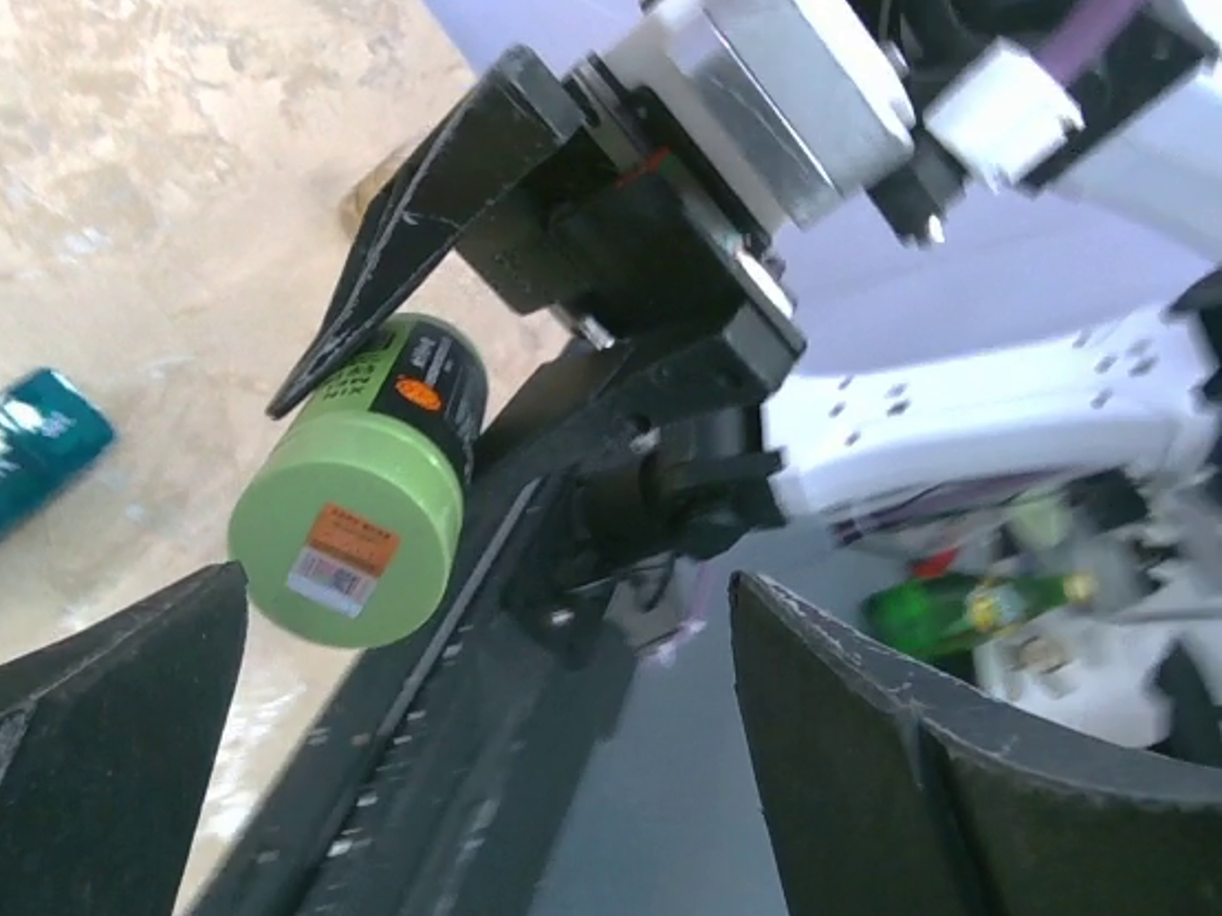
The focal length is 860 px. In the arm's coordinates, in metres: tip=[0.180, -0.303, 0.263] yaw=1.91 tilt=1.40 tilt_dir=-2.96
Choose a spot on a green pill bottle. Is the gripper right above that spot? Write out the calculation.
Green pill bottle: pixel (344, 529)
Going straight down, the gripper lands at: (32, 753)
Error right in the image ≈ -0.002 m
Error up in the image ≈ 0.023 m
Image right, in the arm's axes = (cos(yaw), sin(yaw)) = (cos(1.91), sin(1.91)) = (-0.333, 0.943)
Image up, in the arm's axes = (-sin(yaw), cos(yaw)) = (-0.943, -0.333)
Move = error right × image right + error up × image up = -0.002 × (-0.333, 0.943) + 0.023 × (-0.943, -0.333) = (-0.021, -0.010) m
Goal = tip + move = (0.180, -0.303) + (-0.021, -0.010) = (0.159, -0.313) m
Length of the move = √((-0.021)² + (-0.010)²) = 0.023 m
Lined up (within 0.02 m)? 0.023 ≥ 0.02, so no
